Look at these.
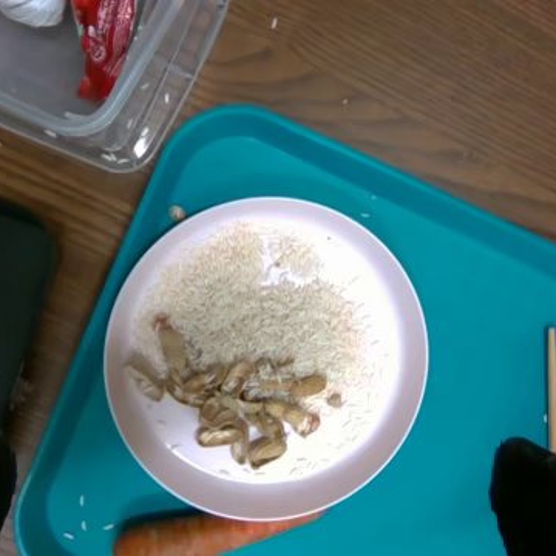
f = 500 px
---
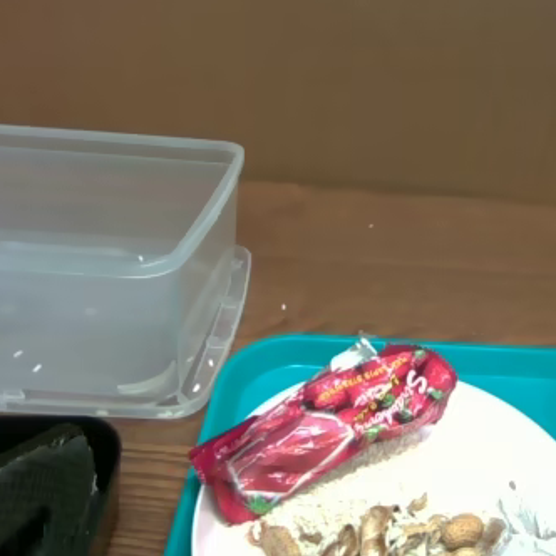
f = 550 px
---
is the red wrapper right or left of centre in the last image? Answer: right
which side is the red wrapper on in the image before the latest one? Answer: left
